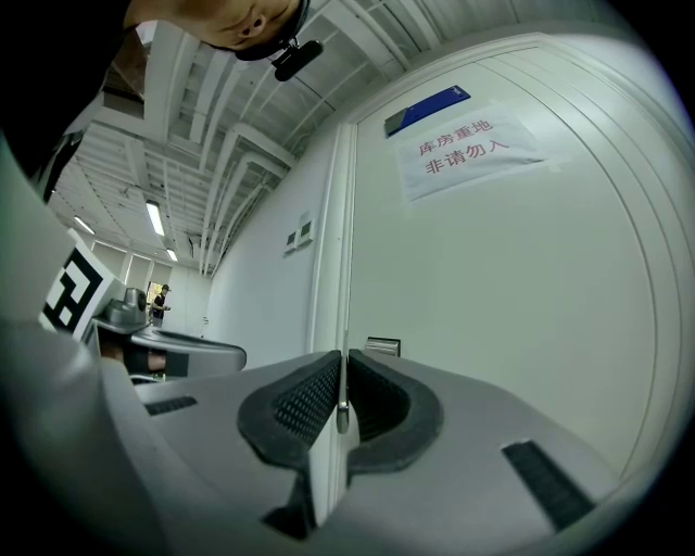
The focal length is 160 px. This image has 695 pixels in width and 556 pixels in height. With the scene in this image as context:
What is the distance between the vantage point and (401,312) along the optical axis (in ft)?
0.928

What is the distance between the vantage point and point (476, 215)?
22.5cm

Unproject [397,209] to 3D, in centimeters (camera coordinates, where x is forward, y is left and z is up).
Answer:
(34.2, -11.0, 14.4)

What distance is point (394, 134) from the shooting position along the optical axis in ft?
1.338

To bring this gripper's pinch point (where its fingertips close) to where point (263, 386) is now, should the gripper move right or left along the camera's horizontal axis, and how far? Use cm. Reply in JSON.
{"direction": "left", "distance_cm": 2.8}

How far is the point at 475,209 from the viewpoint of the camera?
0.749 feet

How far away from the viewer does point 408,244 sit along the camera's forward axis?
306 millimetres

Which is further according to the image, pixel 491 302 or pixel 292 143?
pixel 292 143

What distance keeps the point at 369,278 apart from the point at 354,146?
0.544 m

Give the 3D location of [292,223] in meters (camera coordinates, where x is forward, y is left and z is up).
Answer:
(0.720, 0.258, 0.234)

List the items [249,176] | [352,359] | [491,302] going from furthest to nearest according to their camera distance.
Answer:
[249,176] → [491,302] → [352,359]

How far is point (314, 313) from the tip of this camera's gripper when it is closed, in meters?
0.314

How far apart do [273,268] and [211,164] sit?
146.3 cm

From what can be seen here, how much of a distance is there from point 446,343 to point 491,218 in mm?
211

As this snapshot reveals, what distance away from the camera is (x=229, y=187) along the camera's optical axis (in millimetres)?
1179

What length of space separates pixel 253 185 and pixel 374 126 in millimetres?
1383

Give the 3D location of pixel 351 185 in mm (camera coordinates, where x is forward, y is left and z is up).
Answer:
(483, -9, 281)

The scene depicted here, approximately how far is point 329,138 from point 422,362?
104.6 centimetres

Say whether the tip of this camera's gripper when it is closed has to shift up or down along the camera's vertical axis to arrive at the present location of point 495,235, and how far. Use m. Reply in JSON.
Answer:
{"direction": "up", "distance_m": 0.113}

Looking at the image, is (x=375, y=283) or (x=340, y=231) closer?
(x=375, y=283)

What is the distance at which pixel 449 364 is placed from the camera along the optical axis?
0.205 meters

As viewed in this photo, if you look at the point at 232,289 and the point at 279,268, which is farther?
the point at 232,289

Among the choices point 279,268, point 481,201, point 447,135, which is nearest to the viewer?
point 481,201

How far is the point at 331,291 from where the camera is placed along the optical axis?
40.3 cm

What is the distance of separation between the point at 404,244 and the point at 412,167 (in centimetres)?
20.2

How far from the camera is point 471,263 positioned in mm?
219

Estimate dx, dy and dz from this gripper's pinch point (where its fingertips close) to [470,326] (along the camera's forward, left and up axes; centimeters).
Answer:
(9.3, -18.5, -2.4)
